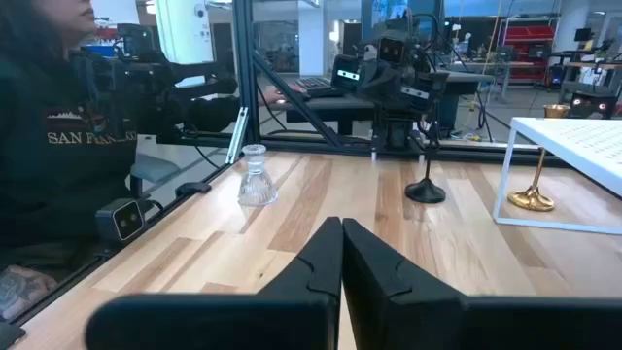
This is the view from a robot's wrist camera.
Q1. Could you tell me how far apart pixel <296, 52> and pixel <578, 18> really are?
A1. around 3.15 m

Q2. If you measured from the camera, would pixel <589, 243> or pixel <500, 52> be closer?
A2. pixel <589, 243>

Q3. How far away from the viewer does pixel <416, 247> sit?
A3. around 0.41 m

